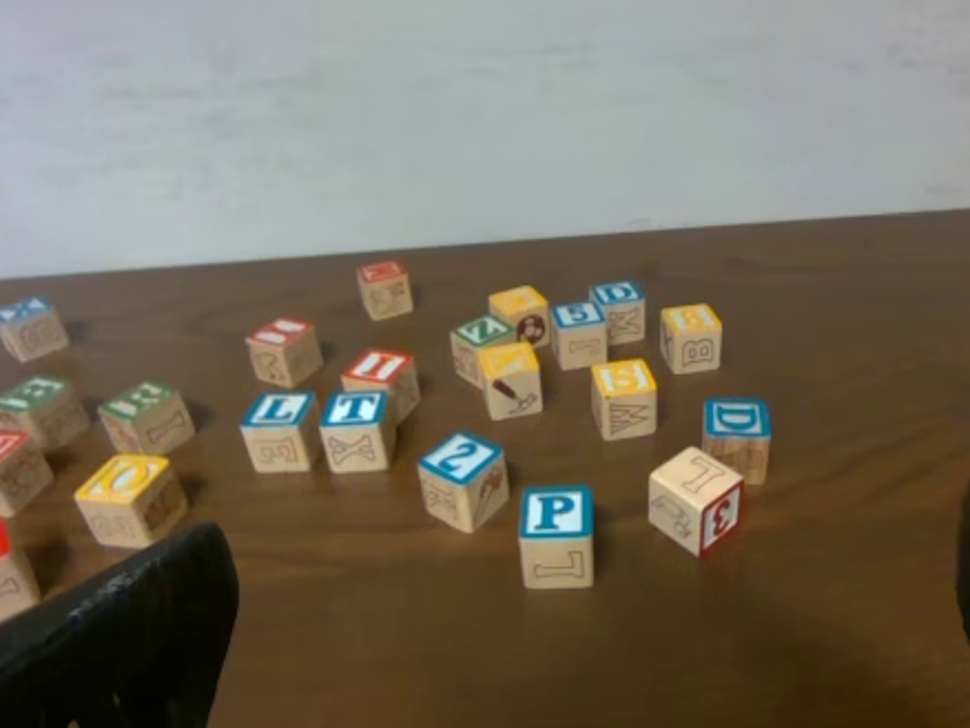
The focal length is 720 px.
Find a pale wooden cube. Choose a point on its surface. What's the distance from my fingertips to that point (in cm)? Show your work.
Where the fingertips would meet: at (589, 590), depth ≈ 9.5 cm
Pale wooden cube: at (694, 485), depth ≈ 31.0 cm
Forward = object depth - fingertip depth = 31.0 - 9.5 = 21.5 cm
Right of the fingertips ≈ 4.5 cm
Down from the fingertips ≈ 3.4 cm
Total distance = √(forward² + right² + down²) = √(21.5² + 4.5² + 3.4²) = 22.2 cm
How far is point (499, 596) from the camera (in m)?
0.300
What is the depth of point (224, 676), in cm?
27.3
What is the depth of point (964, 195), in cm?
65.1
